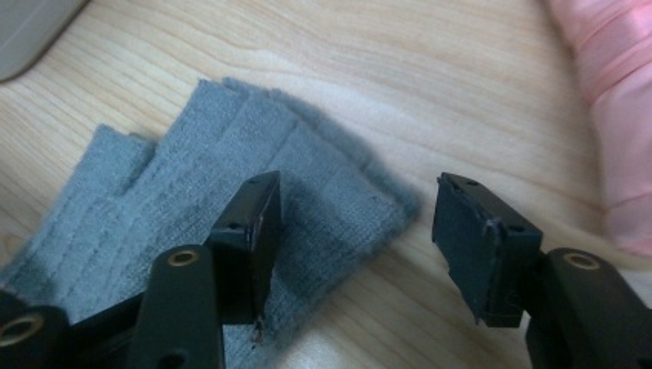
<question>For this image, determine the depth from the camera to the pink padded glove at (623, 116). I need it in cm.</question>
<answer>8.4 cm.</answer>
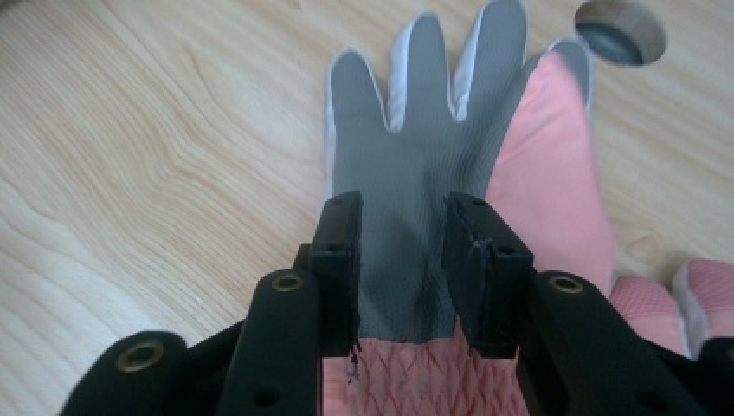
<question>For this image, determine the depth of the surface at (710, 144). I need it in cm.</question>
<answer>18.0 cm.</answer>
